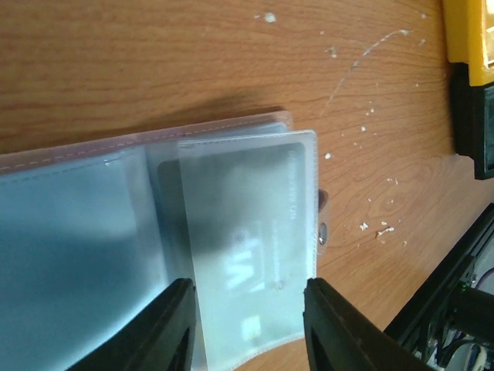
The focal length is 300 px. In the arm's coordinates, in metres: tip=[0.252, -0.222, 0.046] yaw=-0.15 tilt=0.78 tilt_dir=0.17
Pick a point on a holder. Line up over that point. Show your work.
Holder: pixel (85, 209)
Spot straight below the gripper: (209, 273)
Error right in the picture ≈ -0.036 m
Error up in the picture ≈ 0.029 m
Picture right, in the arm's axes = (cos(yaw), sin(yaw)) = (cos(-0.15), sin(-0.15)) = (0.989, -0.149)
Picture up, in the arm's axes = (-sin(yaw), cos(yaw)) = (0.149, 0.989)
Move = error right × picture right + error up × picture up = -0.036 × (0.989, -0.149) + 0.029 × (0.149, 0.989) = (-0.031, 0.034) m
Goal = tip + move = (0.252, -0.222) + (-0.031, 0.034) = (0.221, -0.188) m
Distance to move = √((-0.031)² + 0.034²) = 0.046 m
Lined up to begin with (within 0.02 m)? 0.046 ≥ 0.02, so no
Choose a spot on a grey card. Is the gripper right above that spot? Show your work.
Grey card: pixel (247, 209)
Spot straight below the gripper: (209, 273)
Error right in the picture ≈ 0.015 m
Error up in the picture ≈ 0.022 m
Picture right, in the arm's axes = (cos(yaw), sin(yaw)) = (cos(-0.15), sin(-0.15)) = (0.989, -0.149)
Picture up, in the arm's axes = (-sin(yaw), cos(yaw)) = (0.149, 0.989)
Move = error right × picture right + error up × picture up = 0.015 × (0.989, -0.149) + 0.022 × (0.149, 0.989) = (0.018, 0.020) m
Goal = tip + move = (0.252, -0.222) + (0.018, 0.020) = (0.270, -0.202) m
Distance to move = √(0.018² + 0.020²) = 0.027 m
Lined up (within 0.02 m)? 0.027 ≥ 0.02, so no
